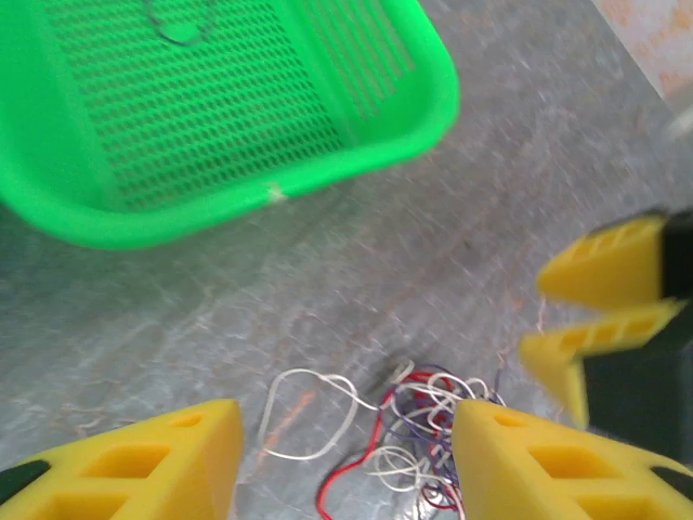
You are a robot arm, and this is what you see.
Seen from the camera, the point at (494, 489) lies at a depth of 7 cm.
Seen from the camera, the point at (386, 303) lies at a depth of 32 cm.
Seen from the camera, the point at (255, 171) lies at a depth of 31 cm.
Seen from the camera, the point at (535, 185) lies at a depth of 40 cm.
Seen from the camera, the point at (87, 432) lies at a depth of 24 cm.
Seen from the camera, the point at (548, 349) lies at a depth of 18 cm.
